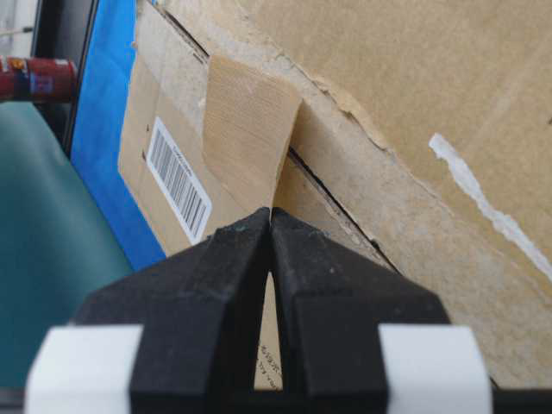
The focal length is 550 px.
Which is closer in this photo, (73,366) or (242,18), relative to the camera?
(73,366)

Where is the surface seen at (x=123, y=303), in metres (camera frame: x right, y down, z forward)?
(-0.019, 0.013, 0.072)

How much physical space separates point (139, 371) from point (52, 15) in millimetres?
750

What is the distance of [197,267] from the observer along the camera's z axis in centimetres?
9.1

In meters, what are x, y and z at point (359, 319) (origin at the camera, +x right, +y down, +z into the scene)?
(0.012, 0.015, 0.071)

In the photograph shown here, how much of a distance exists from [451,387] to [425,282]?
0.080 meters

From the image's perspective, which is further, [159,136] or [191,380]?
[159,136]

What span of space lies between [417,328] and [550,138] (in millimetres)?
66

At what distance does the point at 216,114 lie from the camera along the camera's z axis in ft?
0.661

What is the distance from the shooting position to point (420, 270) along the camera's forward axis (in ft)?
0.465

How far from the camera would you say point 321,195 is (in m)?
0.172

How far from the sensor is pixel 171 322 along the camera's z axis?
0.069m

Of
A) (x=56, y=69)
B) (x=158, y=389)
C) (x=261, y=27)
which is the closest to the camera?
(x=158, y=389)

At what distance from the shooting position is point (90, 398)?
0.197 ft

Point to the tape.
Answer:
(251, 121)

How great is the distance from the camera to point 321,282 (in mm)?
82

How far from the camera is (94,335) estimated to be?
66 mm
